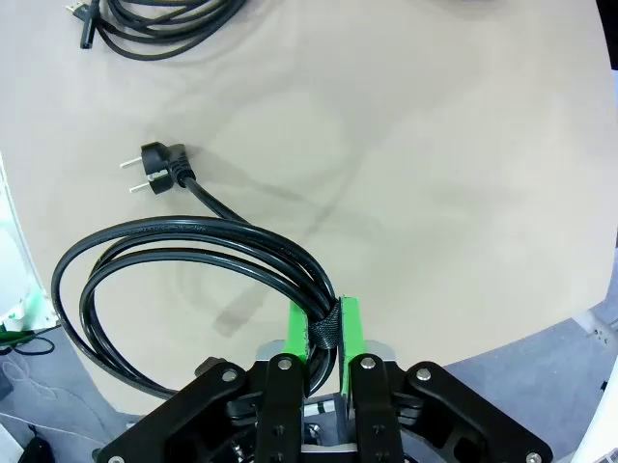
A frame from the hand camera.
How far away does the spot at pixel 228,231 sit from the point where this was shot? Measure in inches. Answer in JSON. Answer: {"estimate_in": 5.3}
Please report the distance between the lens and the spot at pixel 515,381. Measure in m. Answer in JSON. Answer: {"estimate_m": 1.352}
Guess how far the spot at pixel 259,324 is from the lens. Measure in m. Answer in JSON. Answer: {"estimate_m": 0.286}
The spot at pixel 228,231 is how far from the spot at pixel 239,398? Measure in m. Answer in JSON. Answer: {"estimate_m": 0.066}
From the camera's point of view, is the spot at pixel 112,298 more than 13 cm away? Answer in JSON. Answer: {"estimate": true}
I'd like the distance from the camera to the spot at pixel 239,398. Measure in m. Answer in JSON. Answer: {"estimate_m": 0.095}
